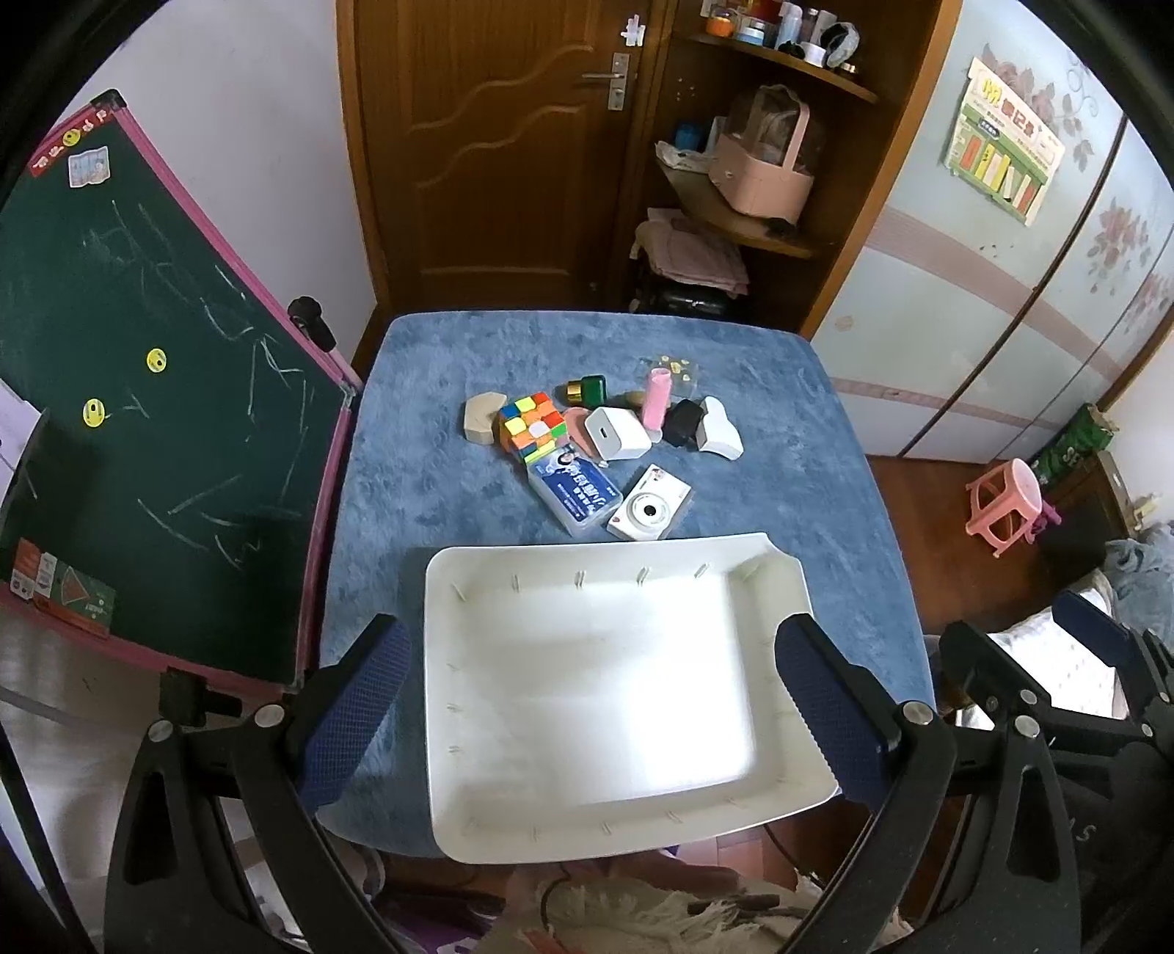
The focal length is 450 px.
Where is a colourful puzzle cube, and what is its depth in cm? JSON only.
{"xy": [532, 428], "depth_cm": 44.4}
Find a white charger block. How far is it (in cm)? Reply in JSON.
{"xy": [617, 432], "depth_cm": 45.9}
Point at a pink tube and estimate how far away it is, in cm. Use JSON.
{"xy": [658, 389], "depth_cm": 44.7}
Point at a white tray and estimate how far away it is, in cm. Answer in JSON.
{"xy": [609, 704], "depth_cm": 36.9}
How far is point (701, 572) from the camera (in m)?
0.422
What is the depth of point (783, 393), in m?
0.589
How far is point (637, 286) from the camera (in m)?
1.416
